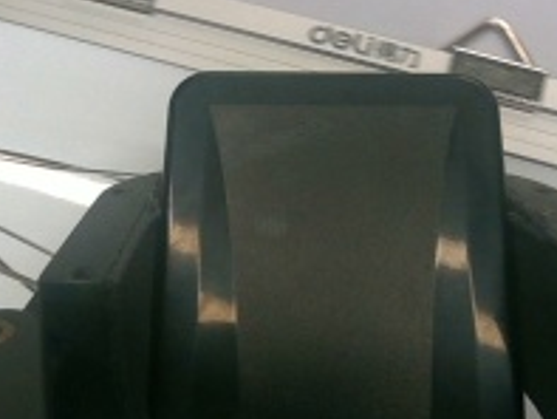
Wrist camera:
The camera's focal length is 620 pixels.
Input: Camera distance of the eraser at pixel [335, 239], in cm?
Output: 8.2
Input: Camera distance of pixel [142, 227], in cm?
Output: 8.1
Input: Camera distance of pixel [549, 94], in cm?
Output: 11.8
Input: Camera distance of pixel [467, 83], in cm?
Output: 9.1
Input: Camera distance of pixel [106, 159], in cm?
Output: 12.1
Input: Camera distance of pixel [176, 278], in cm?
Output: 8.2
